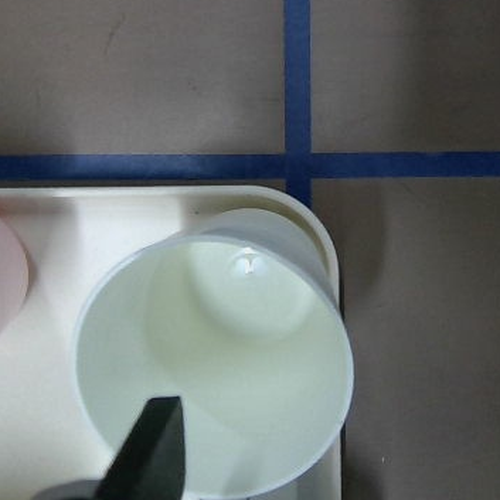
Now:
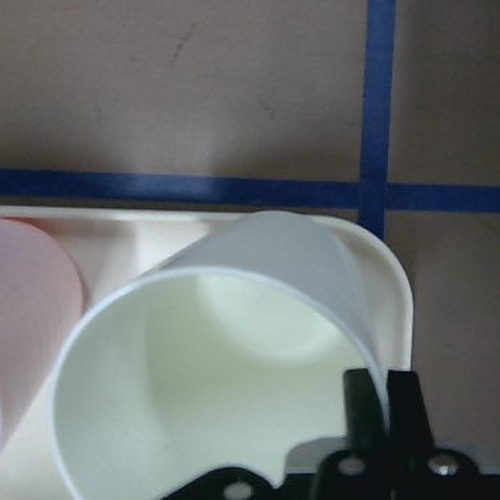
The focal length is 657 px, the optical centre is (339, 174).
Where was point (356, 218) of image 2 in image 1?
[284, 188]
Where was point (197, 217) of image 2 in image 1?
[134, 193]
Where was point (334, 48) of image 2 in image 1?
[255, 30]
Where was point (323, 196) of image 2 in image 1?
[252, 168]
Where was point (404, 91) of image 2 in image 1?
[321, 67]
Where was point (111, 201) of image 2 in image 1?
[54, 181]
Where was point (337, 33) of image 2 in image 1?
[256, 15]
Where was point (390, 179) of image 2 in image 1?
[313, 149]
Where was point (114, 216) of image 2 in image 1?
[56, 194]
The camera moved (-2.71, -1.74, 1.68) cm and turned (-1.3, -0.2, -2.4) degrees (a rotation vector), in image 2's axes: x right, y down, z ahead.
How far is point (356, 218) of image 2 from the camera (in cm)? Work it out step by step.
Same point in image 1: (284, 188)
Lens distortion: small
Corrected for the turn = (284, 188) rotated by (1.3, 0.2, 2.4) degrees = (286, 171)
Disparity in x = 286 − 356 = -70 px
Pixels from centre = 286 − 339 = -53 px
Depth = (focal length × move right − pixels from centre × move ahead) / disparity = (657 × (-2.71) − (-53) × 1.68) / (-70) = (-1780.47 − (-89.04)) / (-70) = -1691.43 / (-70) = 24.2 cm
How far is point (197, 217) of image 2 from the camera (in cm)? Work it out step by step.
Same point in image 1: (134, 193)
Lens distortion: small
Corrected for the turn = (134, 193) rotated by (1.3, 0.2, 2.4) degrees = (136, 170)
Disparity in x = 136 − 197 = -61 px
Pixels from centre = 136 − 339 = -203 px
Depth = (focal length × move right − pixels from centre × move ahead) / disparity = (657 × (-2.71) − (-203) × 1.68) / (-61) = (-1780.47 − (-341.04)) / (-61) = -1439.43 / (-61) = 23.6 cm
